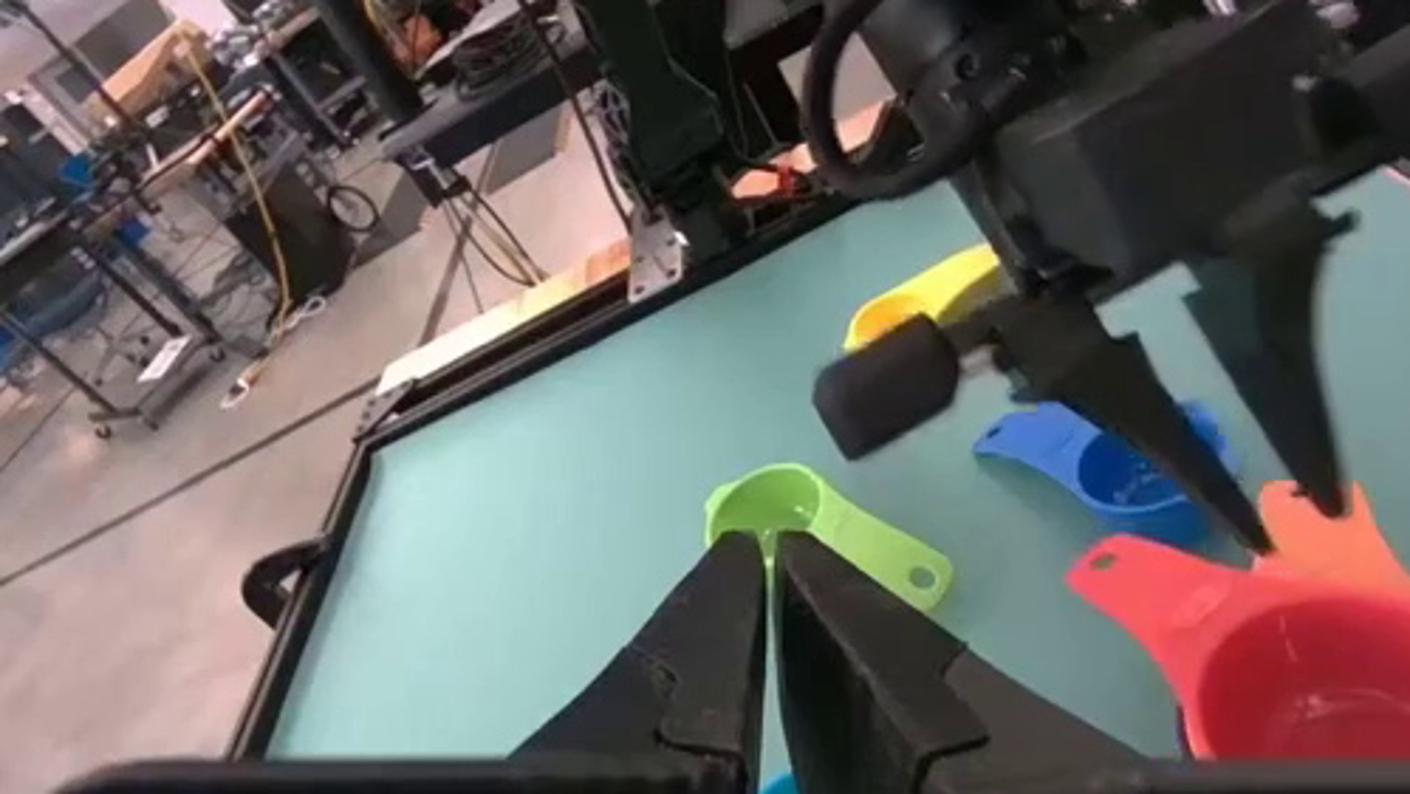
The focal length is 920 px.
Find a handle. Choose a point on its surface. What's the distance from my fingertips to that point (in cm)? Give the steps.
Where the fingertips would meet: pixel (768, 570), depth ≈ 11.0 cm
Handle: pixel (289, 560), depth ≈ 71.5 cm
Forward = object depth − fingertip depth = 71.5 − 11.0 = 60.5 cm
Right of the fingertips ≈ -31.8 cm
Down from the fingertips ≈ 9.9 cm
Total distance = √(forward² + right² + down²) = √(60.5² + (-31.8)² + 9.9²) = 69.1 cm
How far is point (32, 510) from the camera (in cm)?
423.7
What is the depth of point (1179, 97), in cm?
17.9
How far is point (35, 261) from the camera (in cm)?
358.7
